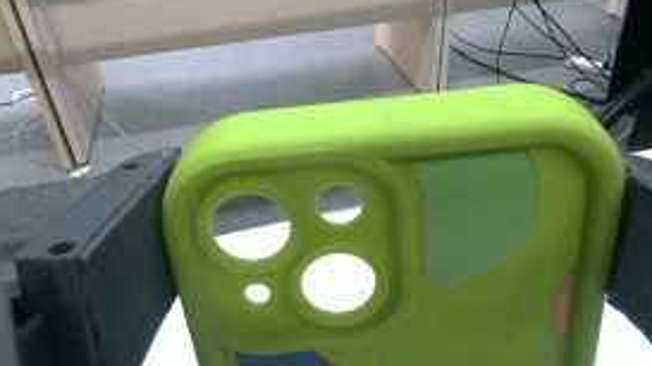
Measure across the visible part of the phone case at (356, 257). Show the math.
Real span ≈ 6.9 cm
Edges: (170, 257), (610, 257)
Apparent span = 610 - 170 = 440 px
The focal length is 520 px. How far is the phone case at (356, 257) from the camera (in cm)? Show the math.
Distance from the camera = focal length × real span / apparent span = 520 × 6.9 / 440 = 8.2 cm
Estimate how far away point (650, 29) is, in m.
1.325
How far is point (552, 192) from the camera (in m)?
0.077
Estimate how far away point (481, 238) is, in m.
0.079
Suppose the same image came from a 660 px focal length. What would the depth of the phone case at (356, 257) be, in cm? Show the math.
Distance from the camera = focal length × real span / apparent span = 660 × 6.9 / 440 = 10.3 cm
